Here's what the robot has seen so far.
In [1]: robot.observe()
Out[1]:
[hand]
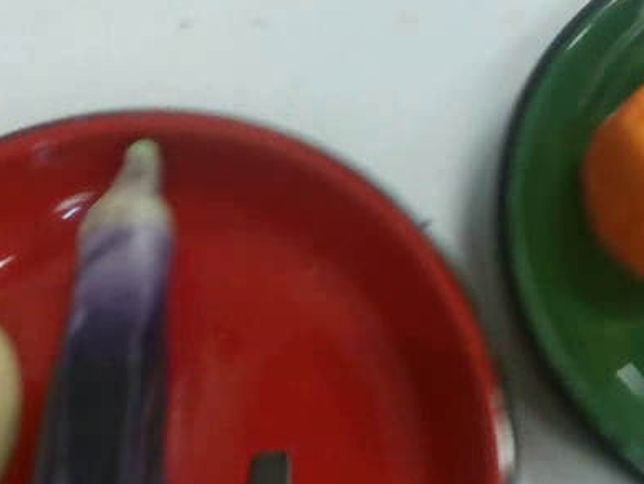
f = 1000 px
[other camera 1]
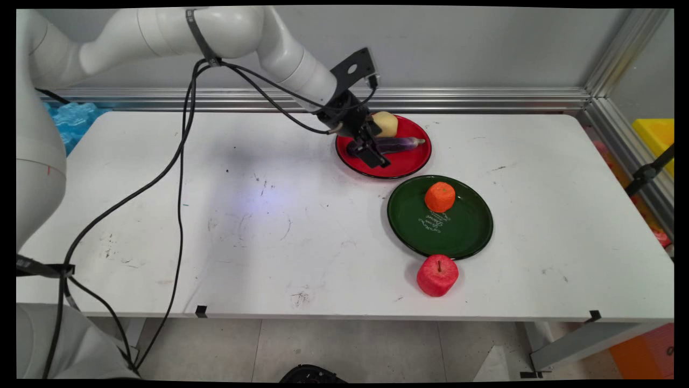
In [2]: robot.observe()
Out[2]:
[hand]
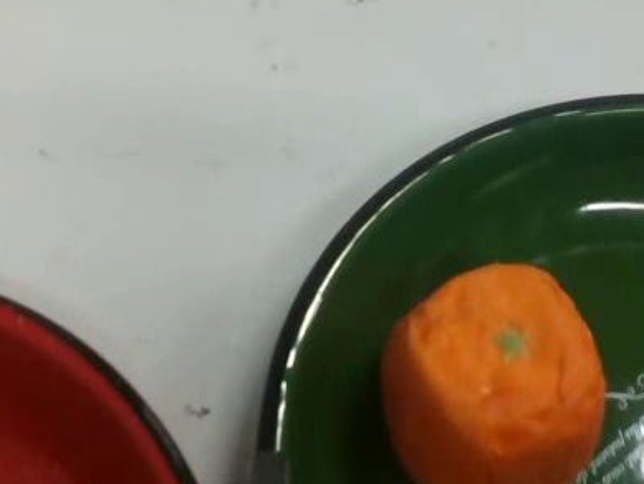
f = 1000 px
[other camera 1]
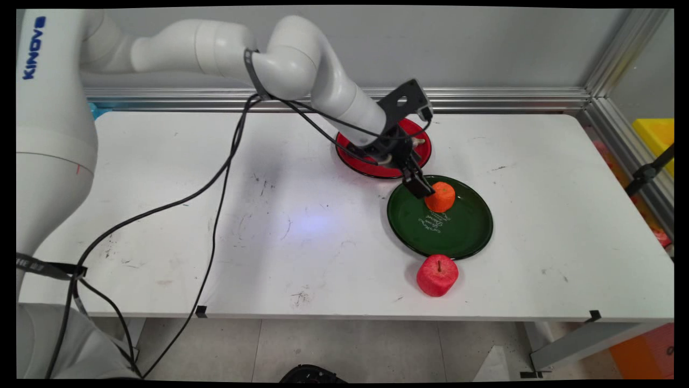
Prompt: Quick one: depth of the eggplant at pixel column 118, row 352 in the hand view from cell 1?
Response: 30.4cm.

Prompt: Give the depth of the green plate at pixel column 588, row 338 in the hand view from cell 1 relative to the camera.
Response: 31.6cm.

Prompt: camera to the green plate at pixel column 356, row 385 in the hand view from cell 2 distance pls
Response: 28.2cm.

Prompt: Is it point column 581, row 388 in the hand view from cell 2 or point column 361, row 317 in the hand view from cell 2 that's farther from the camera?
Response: Point column 361, row 317 in the hand view from cell 2.

